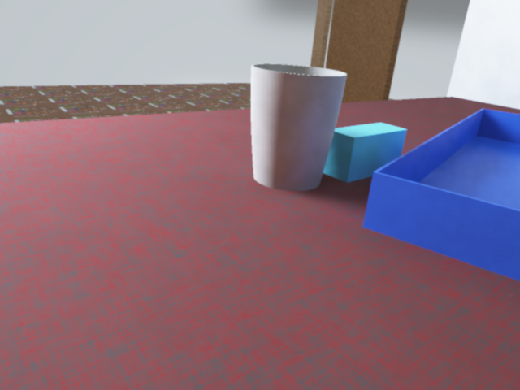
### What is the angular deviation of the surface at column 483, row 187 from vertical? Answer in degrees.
90°

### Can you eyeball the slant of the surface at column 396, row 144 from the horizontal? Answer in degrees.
90°

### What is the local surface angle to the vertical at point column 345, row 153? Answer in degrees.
0°

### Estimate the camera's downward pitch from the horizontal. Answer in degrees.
22°

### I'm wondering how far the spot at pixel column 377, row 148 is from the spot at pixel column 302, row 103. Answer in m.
0.10m

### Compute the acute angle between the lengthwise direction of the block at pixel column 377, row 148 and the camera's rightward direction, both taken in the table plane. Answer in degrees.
40°

